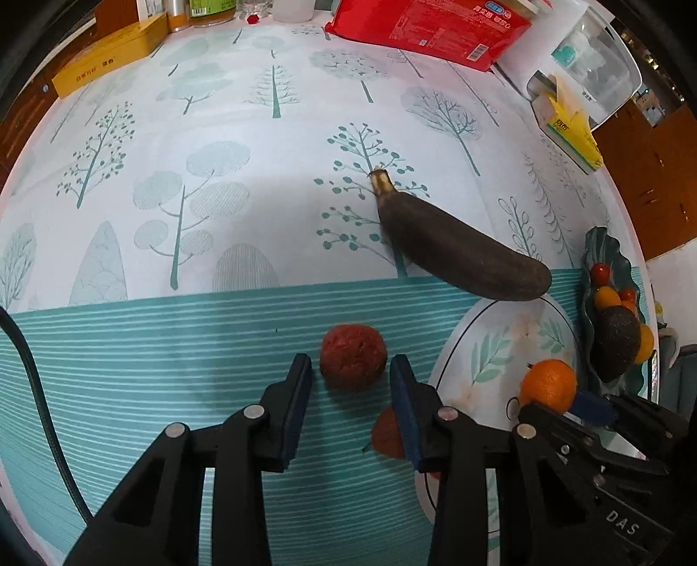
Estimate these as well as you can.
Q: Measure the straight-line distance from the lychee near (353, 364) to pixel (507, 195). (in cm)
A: 20.1 cm
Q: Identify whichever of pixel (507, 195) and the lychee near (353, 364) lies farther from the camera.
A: pixel (507, 195)
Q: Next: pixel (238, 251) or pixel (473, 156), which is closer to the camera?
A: pixel (238, 251)
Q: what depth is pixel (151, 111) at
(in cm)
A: 14.0 cm
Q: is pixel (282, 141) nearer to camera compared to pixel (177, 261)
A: no
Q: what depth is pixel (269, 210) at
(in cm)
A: 14.1 cm
